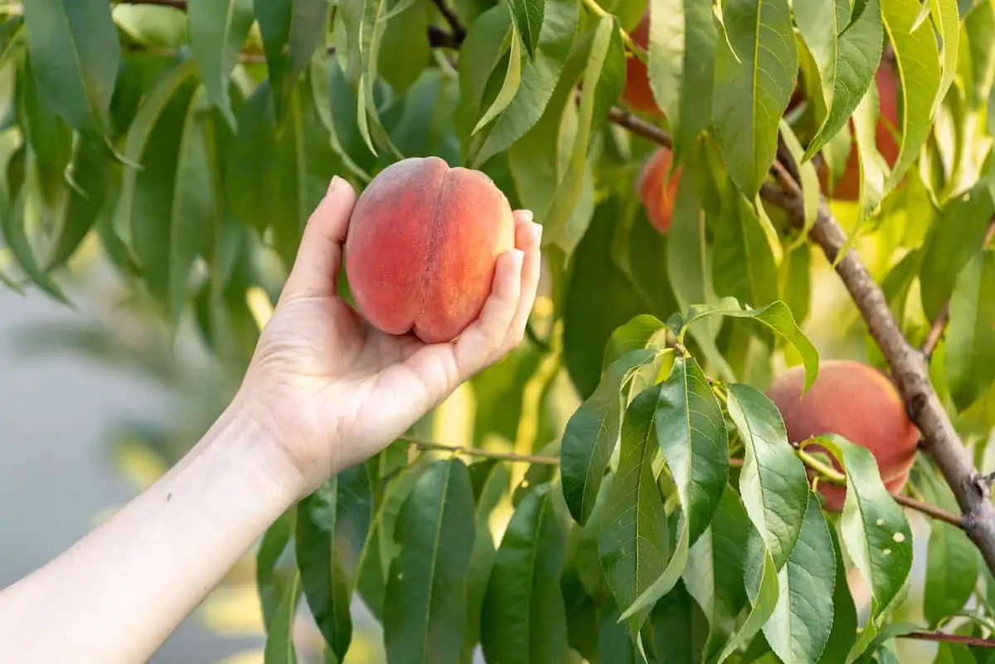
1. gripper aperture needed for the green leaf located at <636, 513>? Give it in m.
0.026 metres.
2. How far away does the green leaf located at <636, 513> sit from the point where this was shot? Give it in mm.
700 millimetres.
